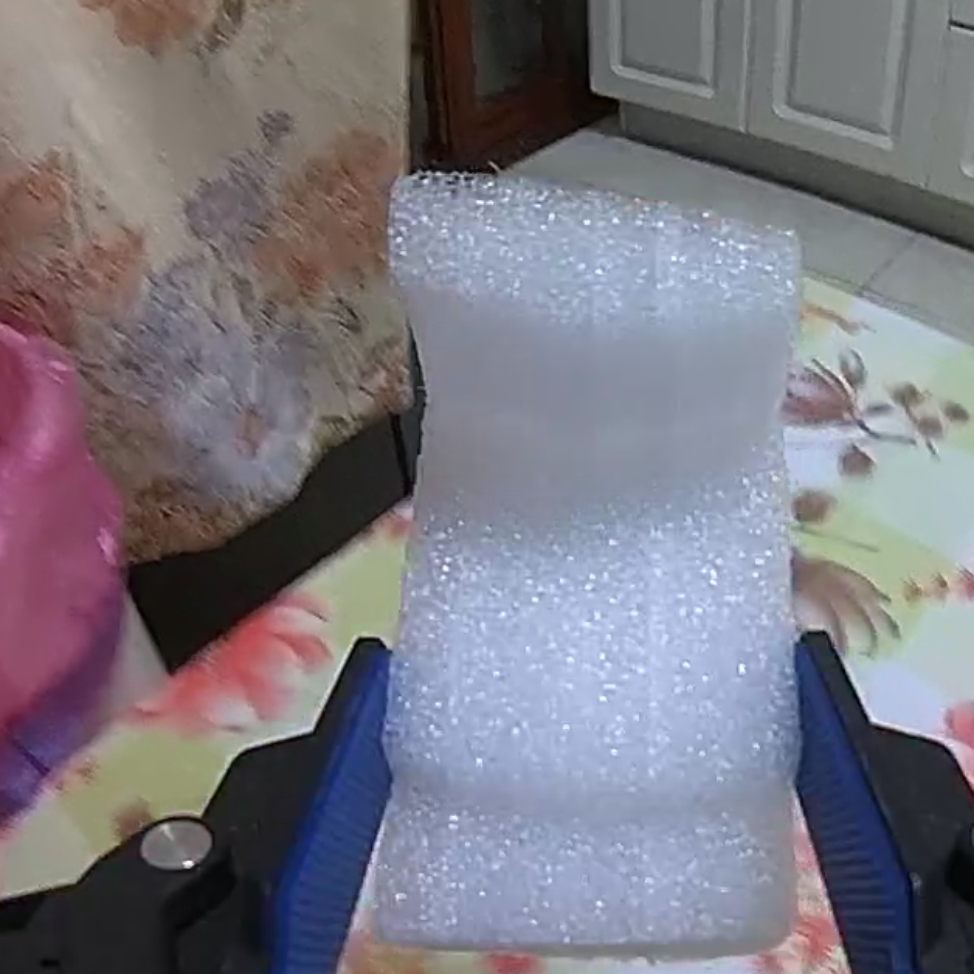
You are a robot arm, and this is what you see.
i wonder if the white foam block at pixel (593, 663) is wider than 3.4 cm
Yes

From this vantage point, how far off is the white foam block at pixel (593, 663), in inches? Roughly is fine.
4 in

